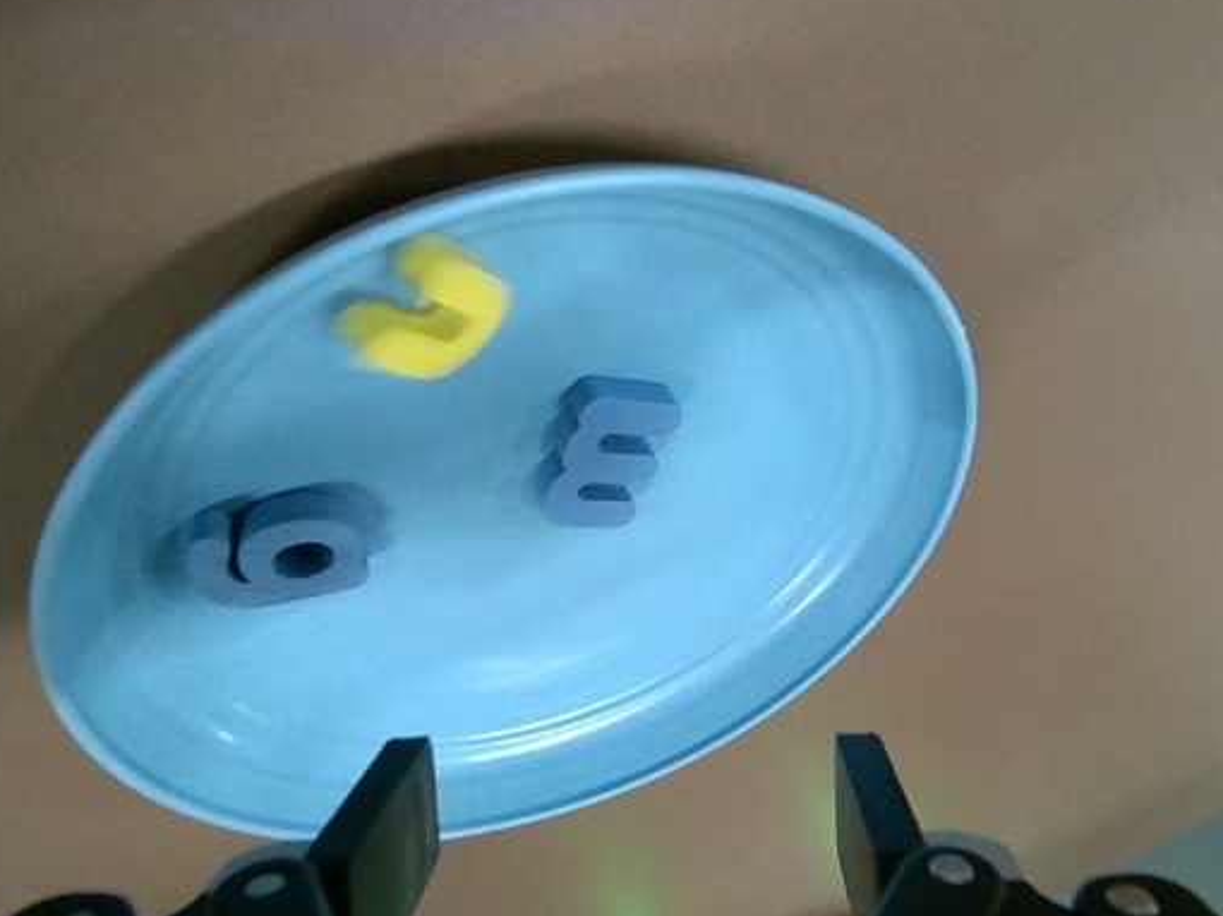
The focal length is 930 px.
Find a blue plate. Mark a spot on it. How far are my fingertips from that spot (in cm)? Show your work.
Where the fingertips would meet: pixel (637, 766), depth ≈ 16.4 cm
Blue plate: pixel (567, 663), depth ≈ 24.8 cm
Ahead = object depth - fingertip depth = 24.8 - 16.4 = 8.4 cm
Right of the fingertips ≈ -2.4 cm
Down from the fingertips ≈ 0.3 cm
Distance = √(ahead² + right² + down²) = √(8.4² + (-2.4)² + 0.3²) = 8.7 cm
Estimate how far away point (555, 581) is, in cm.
22.8
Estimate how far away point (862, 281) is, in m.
0.190
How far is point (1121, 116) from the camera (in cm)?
20.3
